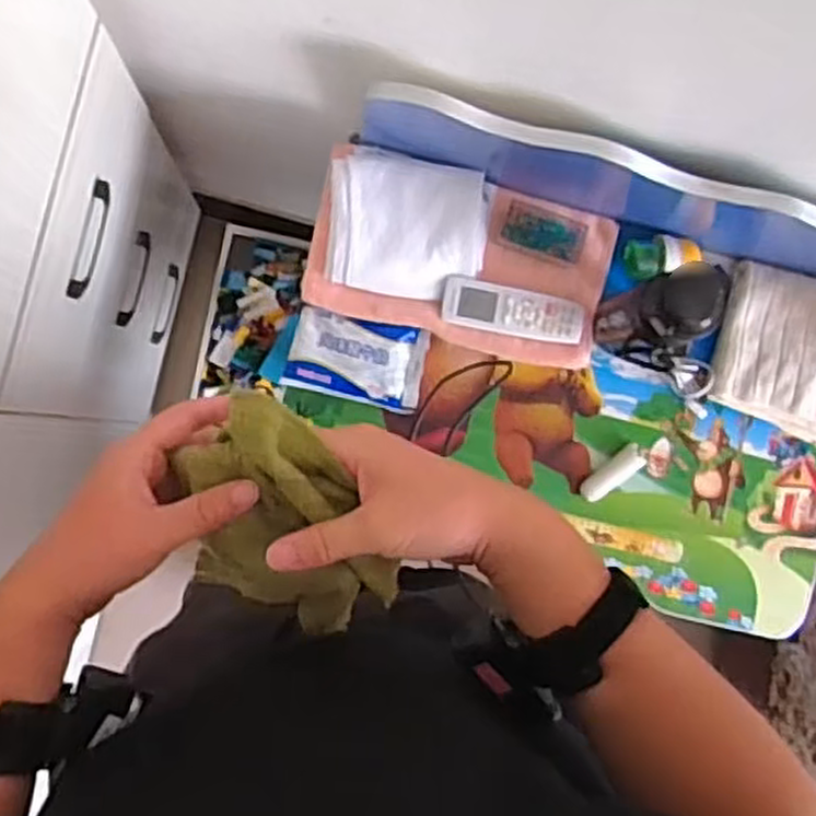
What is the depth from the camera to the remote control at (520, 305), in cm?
94.8
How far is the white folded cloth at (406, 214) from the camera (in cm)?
91.8
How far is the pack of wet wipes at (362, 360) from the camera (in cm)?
94.9
